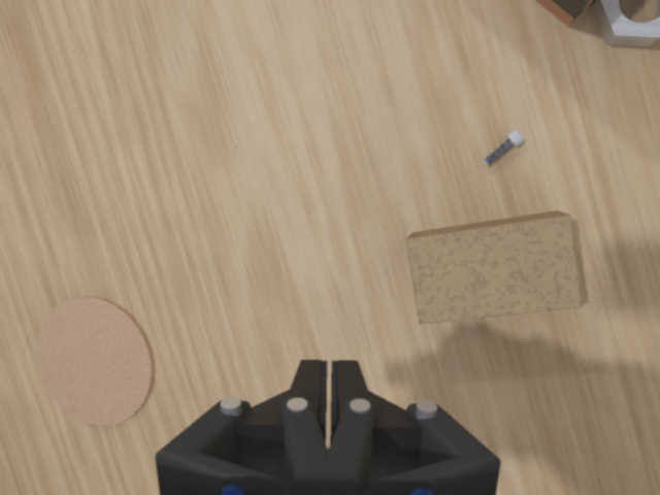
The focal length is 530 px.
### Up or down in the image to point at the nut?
up

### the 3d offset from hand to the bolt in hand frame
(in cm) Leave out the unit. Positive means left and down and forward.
[-8.7, -4.5, 14.3]

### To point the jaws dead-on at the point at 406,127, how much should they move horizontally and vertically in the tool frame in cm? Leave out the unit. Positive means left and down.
[-4.0, -5.2]

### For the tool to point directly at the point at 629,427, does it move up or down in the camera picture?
down

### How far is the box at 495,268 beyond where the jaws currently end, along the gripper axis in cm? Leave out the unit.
10.3

